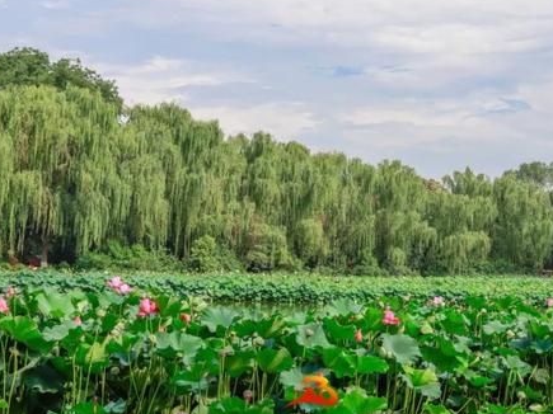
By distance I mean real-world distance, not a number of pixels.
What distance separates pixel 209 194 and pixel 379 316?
53.3ft

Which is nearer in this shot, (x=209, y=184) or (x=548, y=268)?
(x=209, y=184)

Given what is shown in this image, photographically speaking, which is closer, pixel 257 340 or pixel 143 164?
pixel 257 340

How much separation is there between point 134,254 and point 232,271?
265 cm

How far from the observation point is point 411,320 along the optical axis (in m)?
4.67

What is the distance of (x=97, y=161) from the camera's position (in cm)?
1822

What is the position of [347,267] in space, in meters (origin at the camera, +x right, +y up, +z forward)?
(2.18, -1.84, 23.51)

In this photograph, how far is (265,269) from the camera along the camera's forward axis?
21.7 meters

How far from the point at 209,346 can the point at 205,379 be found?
5.9 inches

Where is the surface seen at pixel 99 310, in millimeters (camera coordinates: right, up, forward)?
(-964, -566, 4271)

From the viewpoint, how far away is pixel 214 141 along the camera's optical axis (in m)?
21.7

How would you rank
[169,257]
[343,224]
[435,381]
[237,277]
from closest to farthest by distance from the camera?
[435,381], [237,277], [169,257], [343,224]

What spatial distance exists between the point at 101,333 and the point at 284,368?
1.09m

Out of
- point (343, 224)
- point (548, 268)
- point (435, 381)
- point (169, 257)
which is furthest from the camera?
point (548, 268)

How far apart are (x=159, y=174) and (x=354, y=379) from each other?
51.4ft

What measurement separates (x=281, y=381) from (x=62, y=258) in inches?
674

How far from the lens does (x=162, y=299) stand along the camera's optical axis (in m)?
4.54

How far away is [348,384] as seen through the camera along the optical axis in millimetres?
3985

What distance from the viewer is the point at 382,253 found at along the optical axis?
79.8 feet

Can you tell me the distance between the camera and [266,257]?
2108 centimetres

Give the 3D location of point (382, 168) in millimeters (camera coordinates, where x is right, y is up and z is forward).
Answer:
(3502, 1287, 25461)

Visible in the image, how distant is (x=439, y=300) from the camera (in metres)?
6.24

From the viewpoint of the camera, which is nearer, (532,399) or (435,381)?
(435,381)
